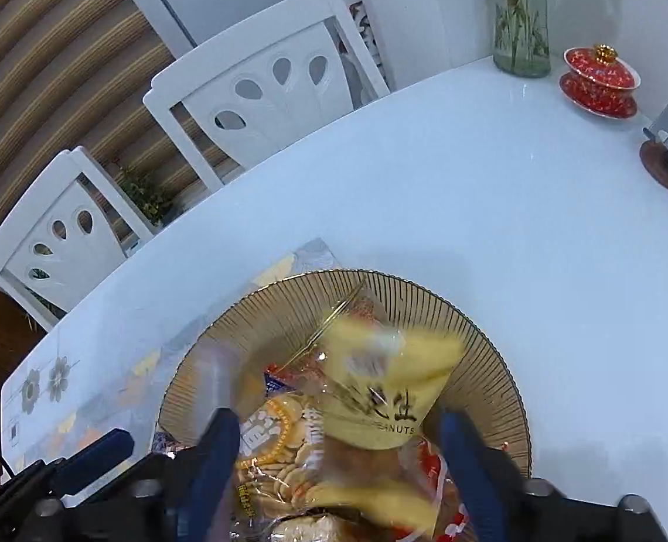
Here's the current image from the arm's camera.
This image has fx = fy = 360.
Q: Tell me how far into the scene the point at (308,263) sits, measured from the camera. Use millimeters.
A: Depth: 375 mm.
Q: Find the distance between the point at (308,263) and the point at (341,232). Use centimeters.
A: My estimate is 4.9 cm.
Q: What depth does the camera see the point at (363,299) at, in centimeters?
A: I'd say 25.0 cm.
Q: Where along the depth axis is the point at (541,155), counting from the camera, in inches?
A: It's roughly 14.3 in from the lens.
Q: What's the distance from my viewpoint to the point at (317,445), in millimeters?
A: The camera is 199 mm from the point at (317,445).
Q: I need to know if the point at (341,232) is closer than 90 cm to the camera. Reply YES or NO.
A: YES
